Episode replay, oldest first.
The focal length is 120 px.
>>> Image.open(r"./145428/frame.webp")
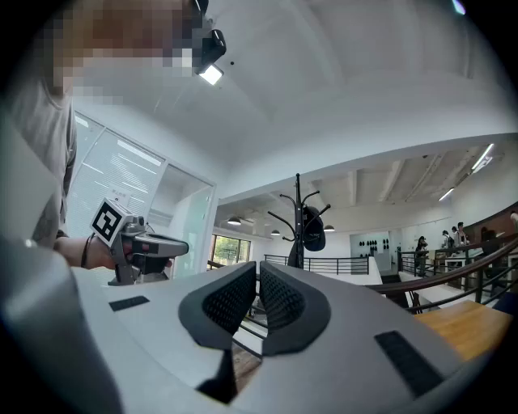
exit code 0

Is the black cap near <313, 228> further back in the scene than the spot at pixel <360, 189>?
no
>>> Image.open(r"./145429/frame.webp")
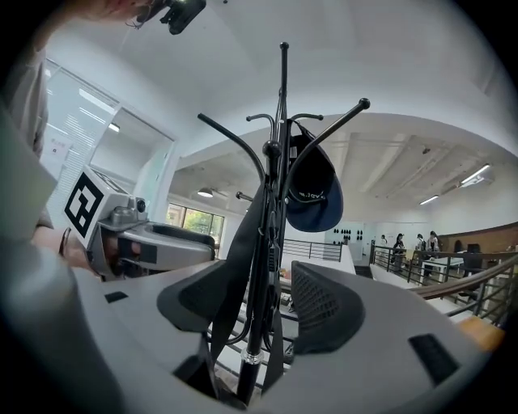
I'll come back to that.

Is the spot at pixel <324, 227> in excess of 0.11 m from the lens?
yes
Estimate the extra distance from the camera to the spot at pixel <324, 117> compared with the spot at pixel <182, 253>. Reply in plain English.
The spot at pixel <324, 117> is more remote from the camera than the spot at pixel <182, 253> by 0.60 m.
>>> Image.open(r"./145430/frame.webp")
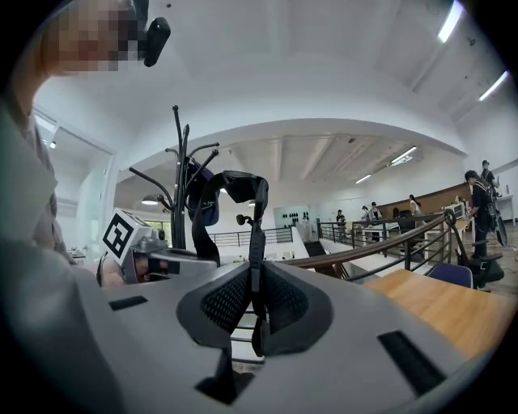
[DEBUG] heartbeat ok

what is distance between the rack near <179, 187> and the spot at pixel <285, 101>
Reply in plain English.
As the crow flies, the rack near <179, 187> to the spot at pixel <285, 101> is 1.19 m.
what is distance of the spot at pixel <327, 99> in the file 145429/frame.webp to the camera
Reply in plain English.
The camera's distance to the spot at pixel <327, 99> in the file 145429/frame.webp comes out to 0.73 m.
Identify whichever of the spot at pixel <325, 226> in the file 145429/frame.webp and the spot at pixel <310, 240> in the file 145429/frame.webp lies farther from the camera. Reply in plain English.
Depth comparison of the spot at pixel <325, 226> in the file 145429/frame.webp and the spot at pixel <310, 240> in the file 145429/frame.webp: the farther is the spot at pixel <310, 240> in the file 145429/frame.webp.
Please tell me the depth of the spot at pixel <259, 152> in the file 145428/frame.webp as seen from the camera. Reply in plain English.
Seen from the camera, the spot at pixel <259, 152> in the file 145428/frame.webp lies at a depth of 1.97 m.
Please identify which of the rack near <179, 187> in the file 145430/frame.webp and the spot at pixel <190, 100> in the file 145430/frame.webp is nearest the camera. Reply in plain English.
Between the spot at pixel <190, 100> in the file 145430/frame.webp and the rack near <179, 187> in the file 145430/frame.webp, the nearer to the camera turns out to be the rack near <179, 187> in the file 145430/frame.webp.
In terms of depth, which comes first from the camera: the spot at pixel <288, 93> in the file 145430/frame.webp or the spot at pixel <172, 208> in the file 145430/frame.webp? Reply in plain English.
The spot at pixel <288, 93> in the file 145430/frame.webp and the spot at pixel <172, 208> in the file 145430/frame.webp differ in depth, and the closer of them is the spot at pixel <172, 208> in the file 145430/frame.webp.
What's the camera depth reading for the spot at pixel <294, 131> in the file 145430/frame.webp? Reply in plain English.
The image puts the spot at pixel <294, 131> in the file 145430/frame.webp at a depth of 1.01 m.
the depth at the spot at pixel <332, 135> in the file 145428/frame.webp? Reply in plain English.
Along the camera's viewing axis, the spot at pixel <332, 135> in the file 145428/frame.webp is 1.18 m out.
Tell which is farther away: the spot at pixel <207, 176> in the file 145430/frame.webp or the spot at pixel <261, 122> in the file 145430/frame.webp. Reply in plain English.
Between the spot at pixel <207, 176> in the file 145430/frame.webp and the spot at pixel <261, 122> in the file 145430/frame.webp, the object deeper in the scene is the spot at pixel <261, 122> in the file 145430/frame.webp.
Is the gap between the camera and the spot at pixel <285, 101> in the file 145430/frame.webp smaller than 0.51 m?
no
